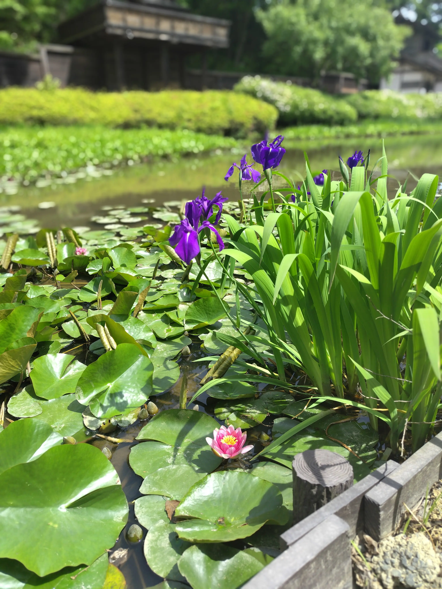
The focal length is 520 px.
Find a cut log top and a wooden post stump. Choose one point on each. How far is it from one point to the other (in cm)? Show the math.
Cut log top: at (322, 467), depth ≈ 97.6 cm
Wooden post stump: at (318, 480), depth ≈ 95.5 cm
Gap across the image ≈ 2.1 cm
Depth gap = 97.6 - 95.5 = 2.1 cm
Total distance = √(gap across the image² + depth gap²) = √(2.1² + 2.1²) = 3.0 cm
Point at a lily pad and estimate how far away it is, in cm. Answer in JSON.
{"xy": [229, 507], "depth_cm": 109.6}
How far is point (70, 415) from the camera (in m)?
1.435
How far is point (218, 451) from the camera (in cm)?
121.6
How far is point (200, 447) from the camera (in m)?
1.295
